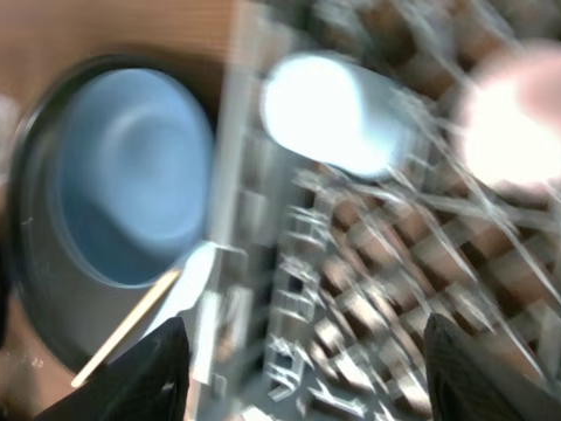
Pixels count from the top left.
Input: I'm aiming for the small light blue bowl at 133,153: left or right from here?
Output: left
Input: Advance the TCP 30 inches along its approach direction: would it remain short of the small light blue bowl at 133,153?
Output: no
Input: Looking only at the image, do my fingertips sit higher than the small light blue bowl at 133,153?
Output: no
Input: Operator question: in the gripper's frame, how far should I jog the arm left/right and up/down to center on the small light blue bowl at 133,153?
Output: left by 7.6 inches; down by 1.7 inches
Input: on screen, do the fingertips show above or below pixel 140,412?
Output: above
